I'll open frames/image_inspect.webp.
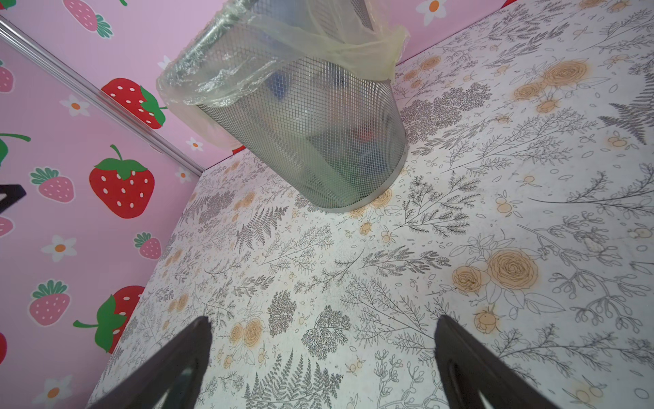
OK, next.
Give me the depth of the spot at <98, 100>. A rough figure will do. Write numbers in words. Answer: Twenty-eight inches
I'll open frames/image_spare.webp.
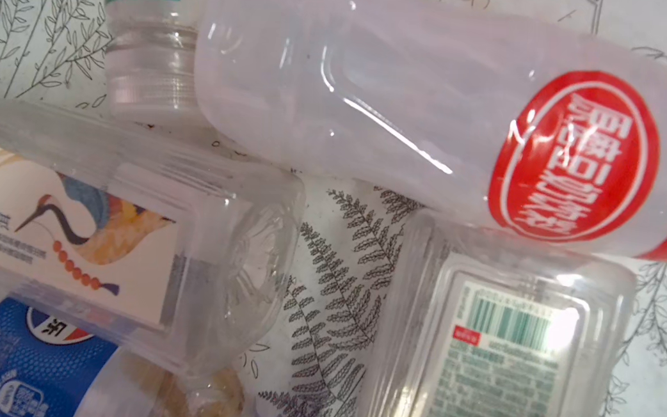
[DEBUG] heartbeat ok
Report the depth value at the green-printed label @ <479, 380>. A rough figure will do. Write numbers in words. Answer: Four inches
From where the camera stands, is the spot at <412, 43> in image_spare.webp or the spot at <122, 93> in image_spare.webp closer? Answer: The spot at <412, 43> in image_spare.webp
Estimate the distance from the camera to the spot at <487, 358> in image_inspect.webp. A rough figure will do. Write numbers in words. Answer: Three inches
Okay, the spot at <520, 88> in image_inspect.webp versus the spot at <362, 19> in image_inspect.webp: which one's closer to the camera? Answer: The spot at <362, 19> in image_inspect.webp
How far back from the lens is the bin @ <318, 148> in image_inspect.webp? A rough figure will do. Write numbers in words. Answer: Eleven inches
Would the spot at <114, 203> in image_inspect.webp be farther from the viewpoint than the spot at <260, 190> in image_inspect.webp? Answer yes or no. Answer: Yes
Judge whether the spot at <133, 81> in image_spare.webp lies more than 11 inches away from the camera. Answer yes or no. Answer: No
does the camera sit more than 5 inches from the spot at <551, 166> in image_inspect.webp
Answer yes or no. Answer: Yes
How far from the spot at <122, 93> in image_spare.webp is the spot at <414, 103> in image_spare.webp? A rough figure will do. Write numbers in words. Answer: Three inches
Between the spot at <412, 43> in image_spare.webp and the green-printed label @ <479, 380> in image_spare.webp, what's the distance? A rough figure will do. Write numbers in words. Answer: Three inches
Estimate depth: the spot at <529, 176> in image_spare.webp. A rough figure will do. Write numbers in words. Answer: Four inches
